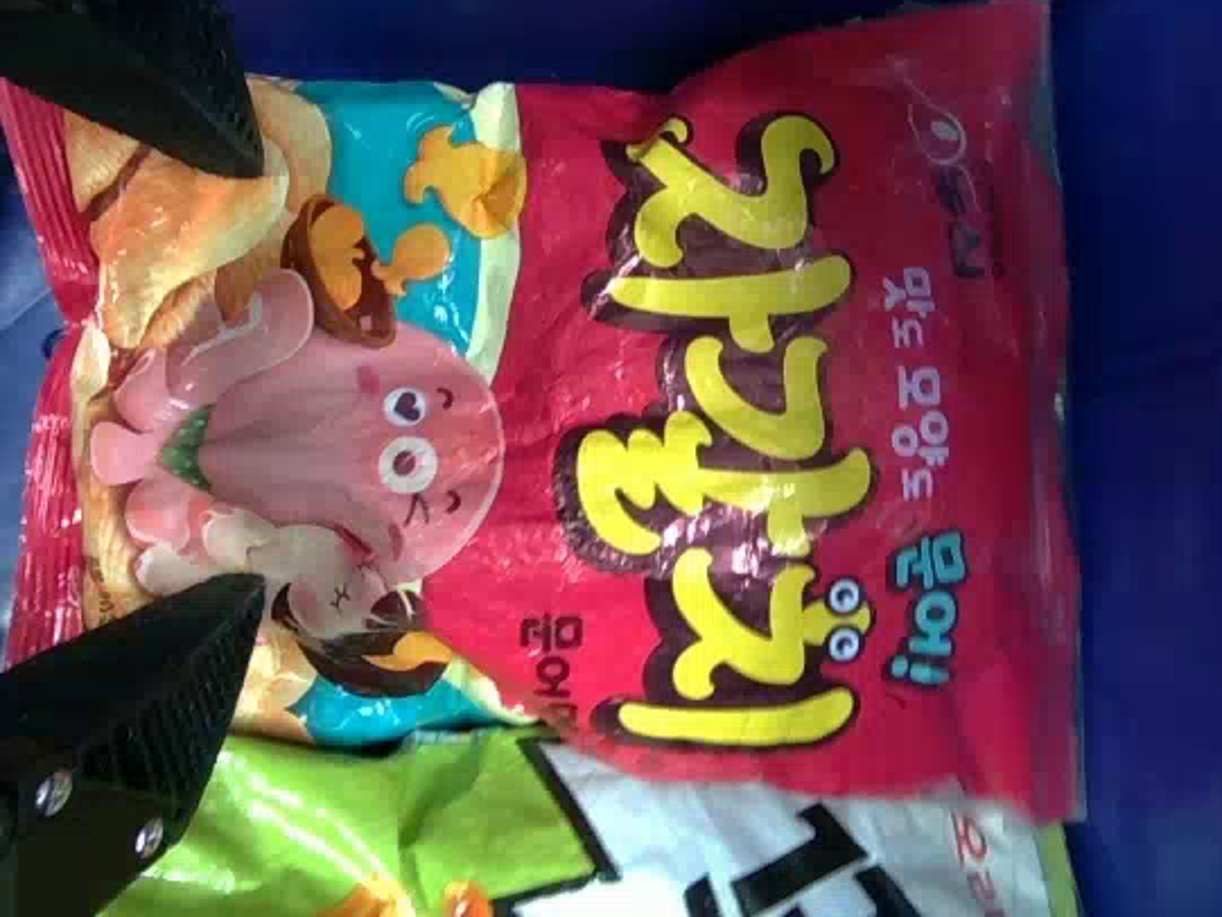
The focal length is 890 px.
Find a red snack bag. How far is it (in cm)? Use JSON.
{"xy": [552, 398], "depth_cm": 17.1}
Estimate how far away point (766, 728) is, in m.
0.173
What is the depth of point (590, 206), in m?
0.176
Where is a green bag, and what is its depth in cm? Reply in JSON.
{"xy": [303, 825], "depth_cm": 16.8}
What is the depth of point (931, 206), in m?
0.178
